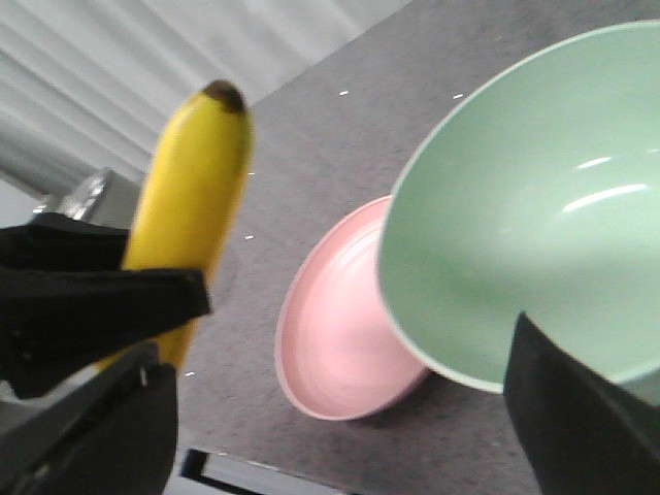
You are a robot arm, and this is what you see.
<question>in the photo, which way should the gripper shift sideways to get in line with the banana?</question>
<answer>left</answer>
<question>To bring the banana to the bowl at (526, 205), is the motion to the right or to the left in the image?</question>
<answer>right</answer>
<question>The banana stays put while the bowl at (526, 205) is moved to it. Is that move closer to the camera or farther from the camera?</question>
<answer>closer</answer>
